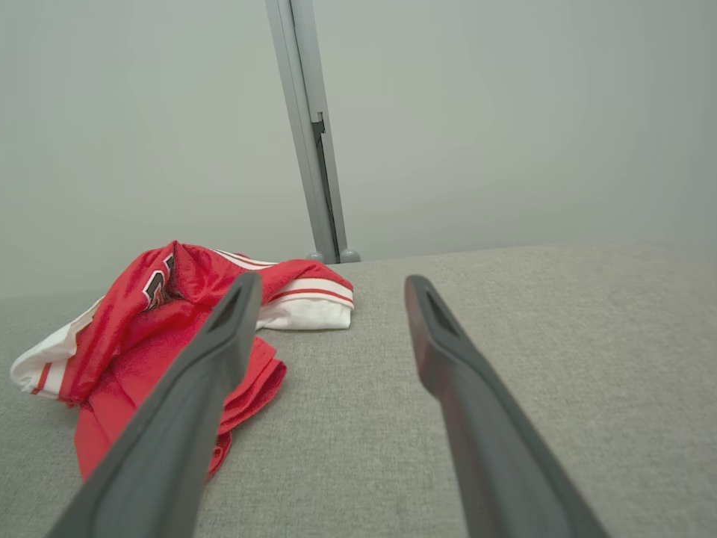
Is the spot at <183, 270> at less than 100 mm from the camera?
No

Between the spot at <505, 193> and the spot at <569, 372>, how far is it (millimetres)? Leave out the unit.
465

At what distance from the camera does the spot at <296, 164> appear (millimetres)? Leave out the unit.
636

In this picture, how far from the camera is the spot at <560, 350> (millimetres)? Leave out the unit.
253

